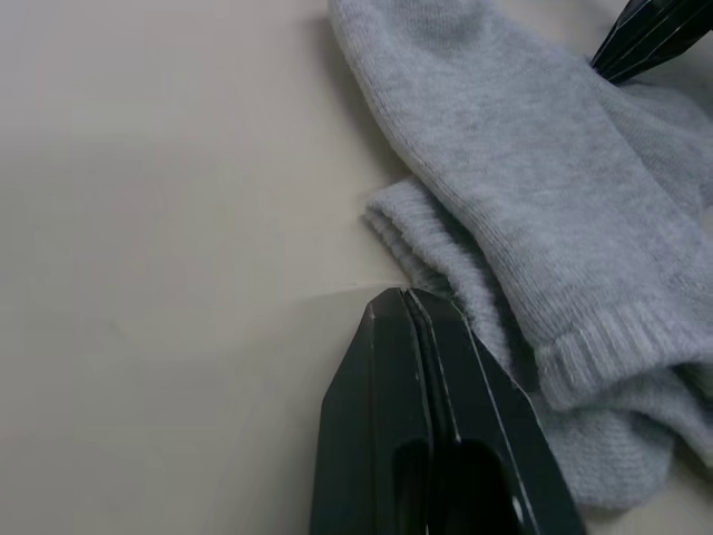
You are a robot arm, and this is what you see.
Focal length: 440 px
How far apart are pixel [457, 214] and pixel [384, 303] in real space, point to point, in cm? approximately 3.2 centimetres
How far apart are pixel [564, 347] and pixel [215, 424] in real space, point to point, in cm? approximately 6.6 centimetres
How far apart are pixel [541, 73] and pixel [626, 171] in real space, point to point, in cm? approximately 4.2 centimetres
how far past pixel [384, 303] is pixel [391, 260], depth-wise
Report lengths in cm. approximately 2.5 centimetres
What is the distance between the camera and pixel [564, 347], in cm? approximately 7.7 centimetres
